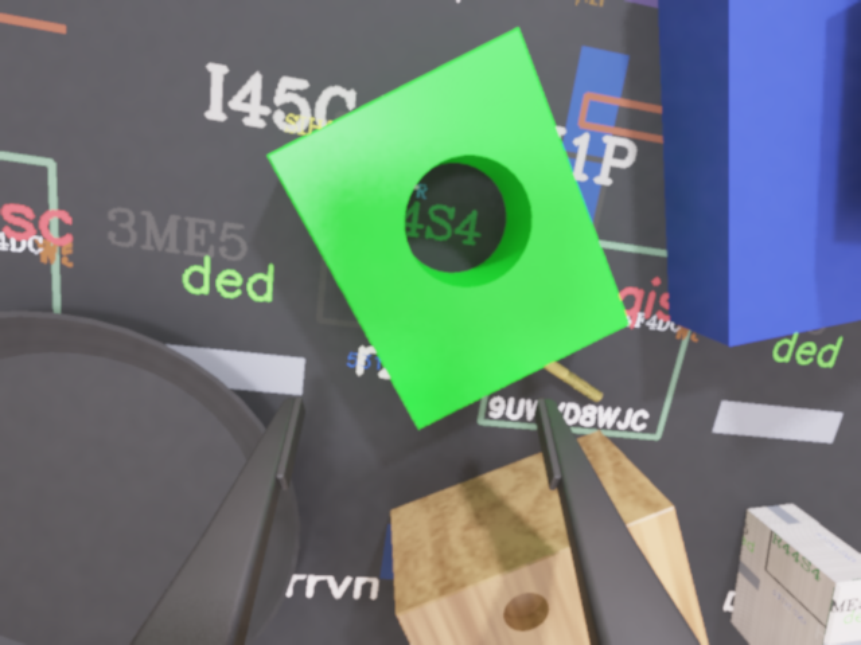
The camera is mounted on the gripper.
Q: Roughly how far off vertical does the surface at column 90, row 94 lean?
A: Approximately 90°.
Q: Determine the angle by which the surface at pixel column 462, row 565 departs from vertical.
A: Approximately 0°.
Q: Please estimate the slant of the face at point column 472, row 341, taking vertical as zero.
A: Approximately 90°.
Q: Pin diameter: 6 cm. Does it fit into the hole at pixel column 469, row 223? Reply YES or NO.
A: NO.
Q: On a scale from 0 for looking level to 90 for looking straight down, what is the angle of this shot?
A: Approximately 74°.
